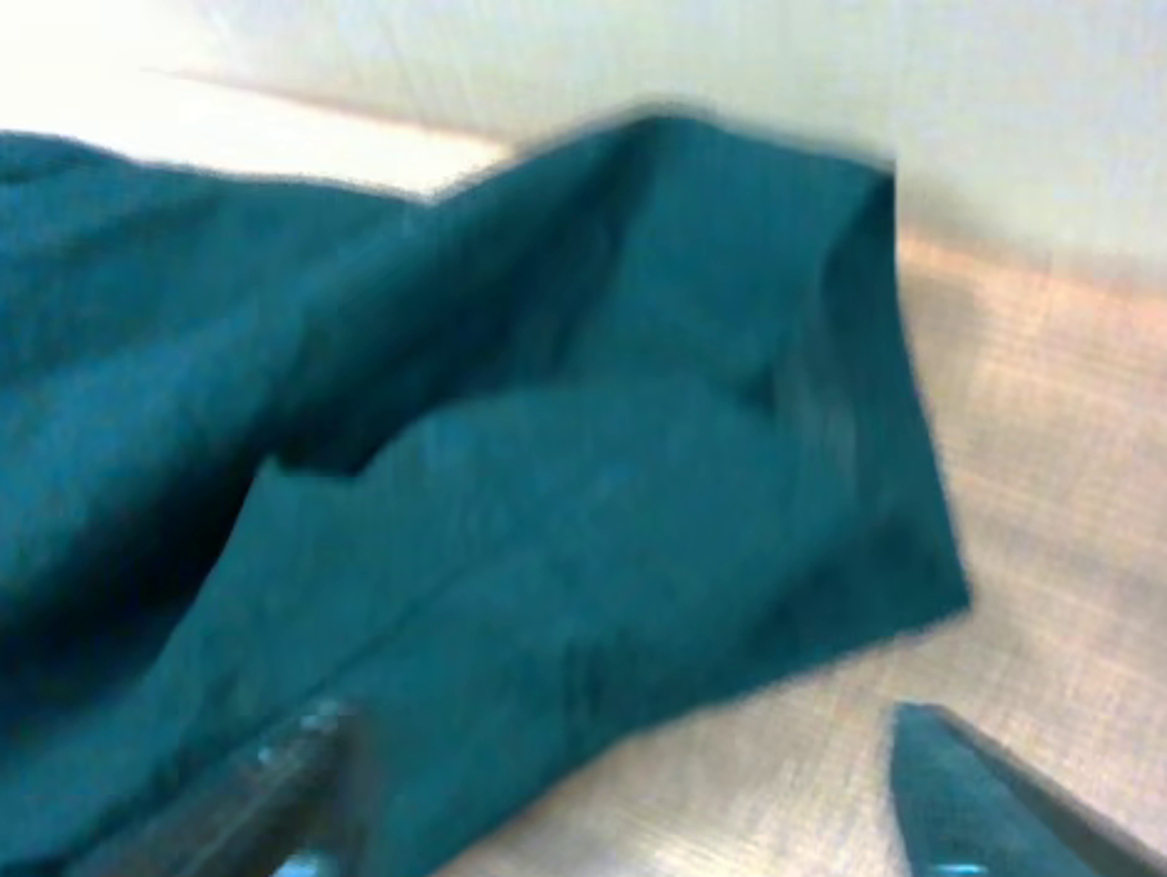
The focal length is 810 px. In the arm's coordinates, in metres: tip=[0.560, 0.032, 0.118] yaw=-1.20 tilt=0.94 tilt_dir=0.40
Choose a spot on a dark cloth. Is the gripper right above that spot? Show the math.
Dark cloth: pixel (465, 460)
Where the gripper would land: (671, 824)
Error right in the picture ≈ -0.045 m
Error up in the picture ≈ 0.071 m
Picture right, in the arm's axes = (cos(yaw), sin(yaw)) = (cos(-1.20), sin(-1.20)) = (0.362, -0.932)
Picture up, in the arm's axes = (-sin(yaw), cos(yaw)) = (0.932, 0.362)
Move = error right × picture right + error up × picture up = -0.045 × (0.362, -0.932) + 0.071 × (0.932, 0.362) = (0.050, 0.068) m
Target = tip + move = (0.560, 0.032) + (0.050, 0.068) = (0.610, 0.100) m
Distance to move = √(0.050² + 0.068²) = 0.084 m
Lined up (within 0.02 m)? 0.084 ≥ 0.02, so no
